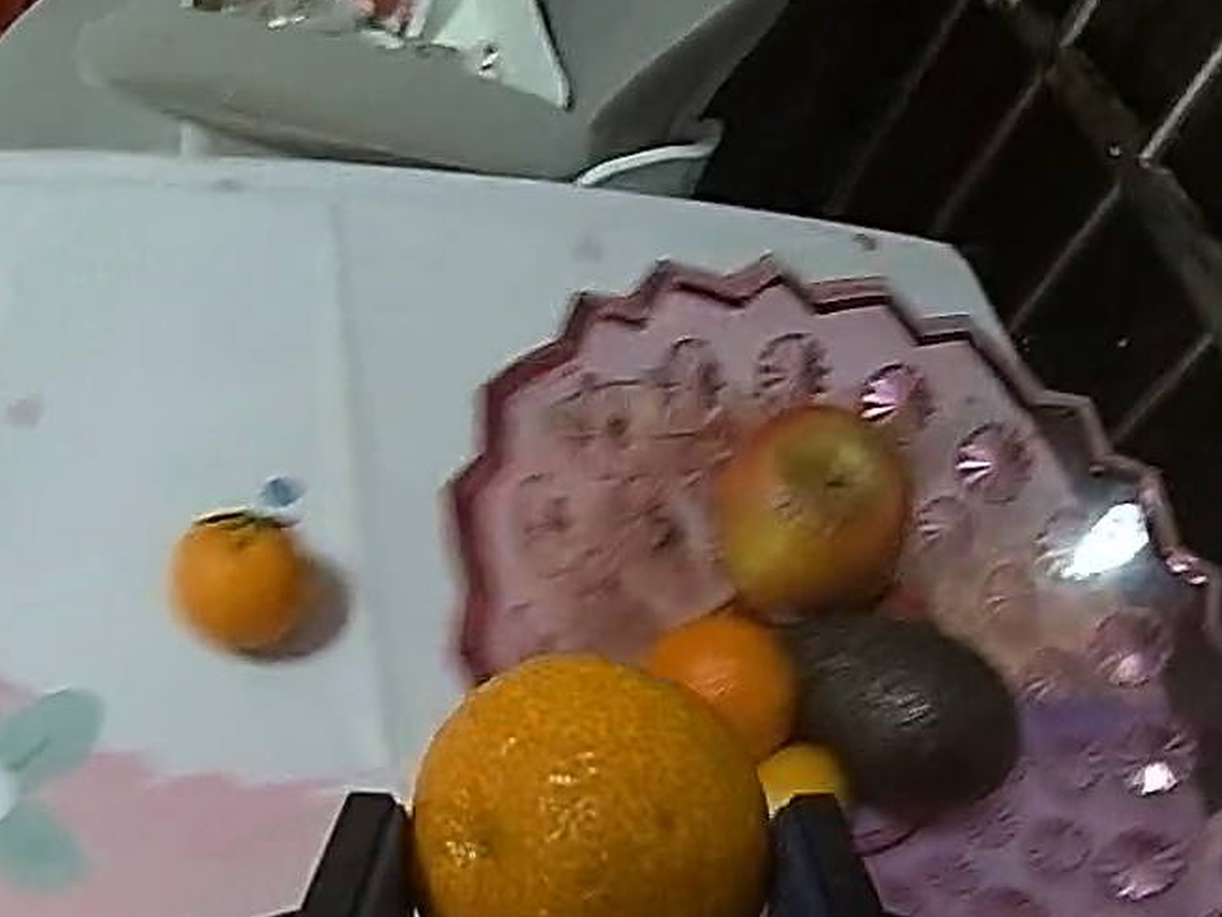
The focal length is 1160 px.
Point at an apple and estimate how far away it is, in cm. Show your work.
Pixel: (814, 498)
Edge pixels: (799, 410), (825, 610)
Span in the image = √((825 - 799)² + (610 - 410)²) = 202 px
Actual span ≈ 6.3 cm
Distance = focal length × actual span / span in the image = 1160 × 6.3 / 202 = 36.2 cm
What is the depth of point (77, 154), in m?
0.417
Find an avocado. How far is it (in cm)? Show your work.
Pixel: (917, 719)
Edge pixels: (895, 617), (920, 816)
Span in the image = √((920 - 895)² + (816 - 617)²) = 201 px
Actual span ≈ 6.0 cm
Distance = focal length × actual span / span in the image = 1160 × 6.0 / 201 = 34.6 cm
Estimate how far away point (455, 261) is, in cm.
44.3
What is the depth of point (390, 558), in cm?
35.9
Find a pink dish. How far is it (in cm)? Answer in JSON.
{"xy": [1095, 887], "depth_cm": 32.3}
